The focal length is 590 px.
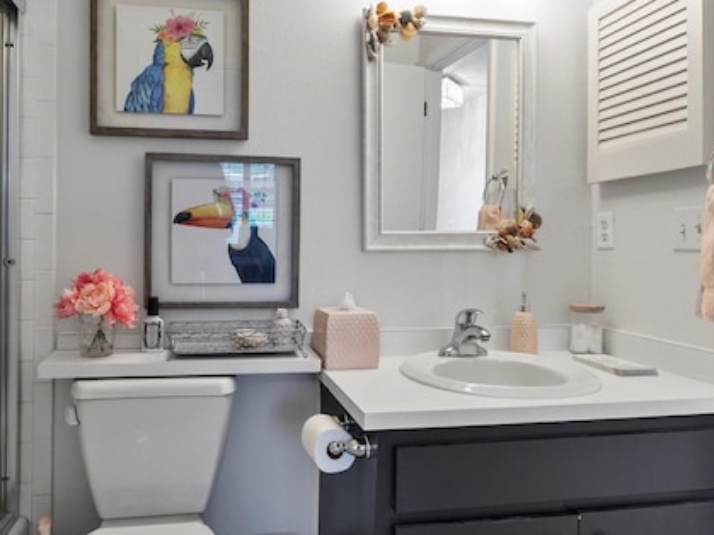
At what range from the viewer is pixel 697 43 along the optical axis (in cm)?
147

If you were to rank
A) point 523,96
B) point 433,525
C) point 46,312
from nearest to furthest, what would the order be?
point 433,525 → point 46,312 → point 523,96

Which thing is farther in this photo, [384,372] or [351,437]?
[384,372]

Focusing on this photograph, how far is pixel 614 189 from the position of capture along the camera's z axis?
1.84 m

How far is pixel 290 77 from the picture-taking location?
167cm

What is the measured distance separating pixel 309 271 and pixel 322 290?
0.07 m

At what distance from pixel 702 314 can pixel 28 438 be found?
170cm

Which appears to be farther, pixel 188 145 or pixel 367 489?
pixel 188 145

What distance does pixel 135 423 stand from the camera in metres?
1.38

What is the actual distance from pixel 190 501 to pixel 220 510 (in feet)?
0.74

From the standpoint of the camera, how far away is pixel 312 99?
170 cm

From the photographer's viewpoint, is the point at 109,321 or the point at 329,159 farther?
the point at 329,159

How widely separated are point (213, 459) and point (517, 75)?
4.67 feet

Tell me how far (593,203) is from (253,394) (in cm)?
121

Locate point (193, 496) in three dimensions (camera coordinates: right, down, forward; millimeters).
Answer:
(-412, 574, 1453)

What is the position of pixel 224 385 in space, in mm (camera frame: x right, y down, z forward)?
(-329, 291, 1428)

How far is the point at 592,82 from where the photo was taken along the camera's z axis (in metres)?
1.83

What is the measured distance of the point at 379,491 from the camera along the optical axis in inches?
47.6

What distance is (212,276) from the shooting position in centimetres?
163

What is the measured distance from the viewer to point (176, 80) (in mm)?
1575

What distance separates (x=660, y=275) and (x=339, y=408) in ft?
3.09

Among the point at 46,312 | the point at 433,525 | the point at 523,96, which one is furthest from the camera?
the point at 523,96

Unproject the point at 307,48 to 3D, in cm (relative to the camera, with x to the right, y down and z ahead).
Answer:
(-15, -64, 168)
